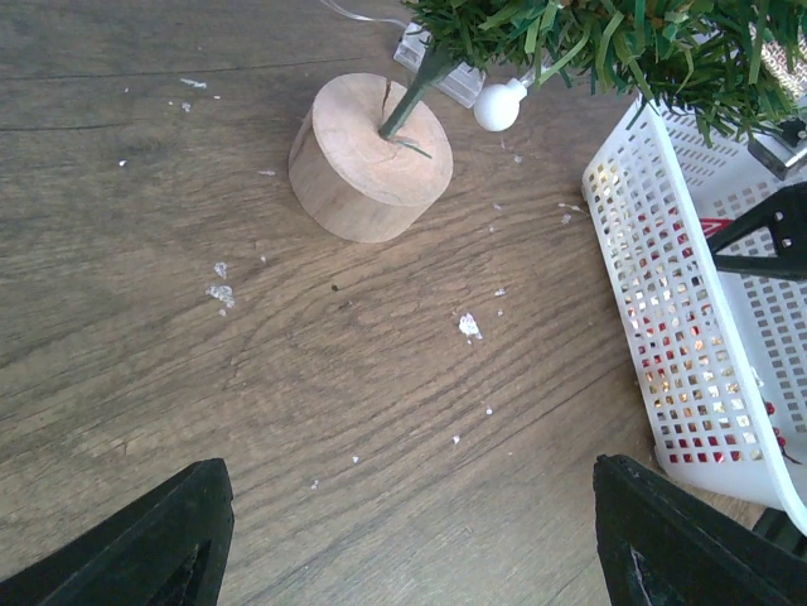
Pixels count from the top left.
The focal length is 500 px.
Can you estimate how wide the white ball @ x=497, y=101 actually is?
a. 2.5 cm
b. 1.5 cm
b
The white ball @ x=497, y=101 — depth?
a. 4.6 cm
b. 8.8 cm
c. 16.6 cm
c
